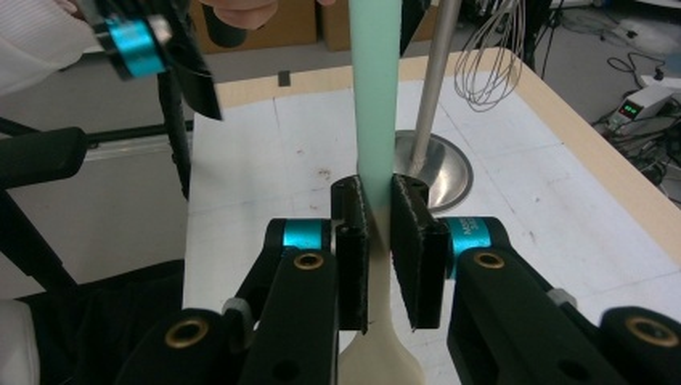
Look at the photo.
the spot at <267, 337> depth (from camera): 5.0 cm.
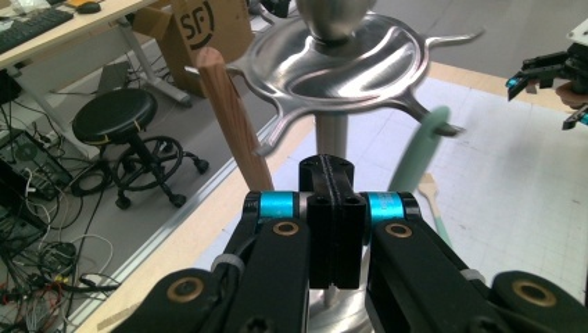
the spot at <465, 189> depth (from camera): 53.5 cm.
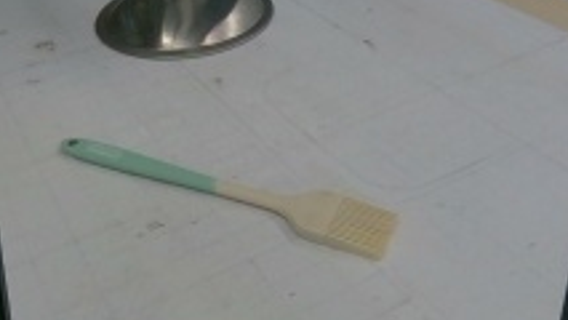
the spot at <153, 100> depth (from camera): 39.3 cm.
